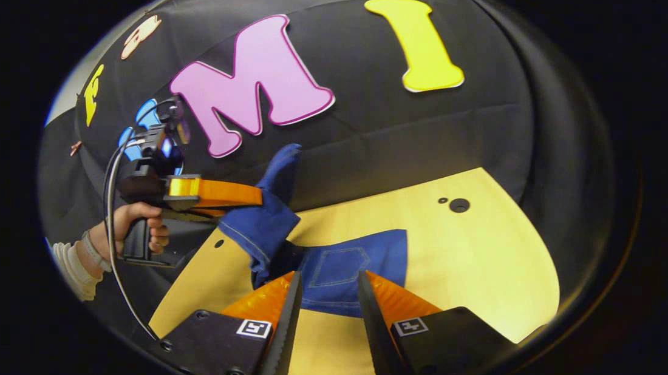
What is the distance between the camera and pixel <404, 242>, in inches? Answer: about 13.9 inches
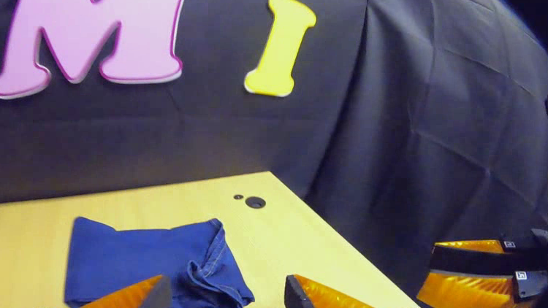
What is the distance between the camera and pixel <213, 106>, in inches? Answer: about 13.9 inches
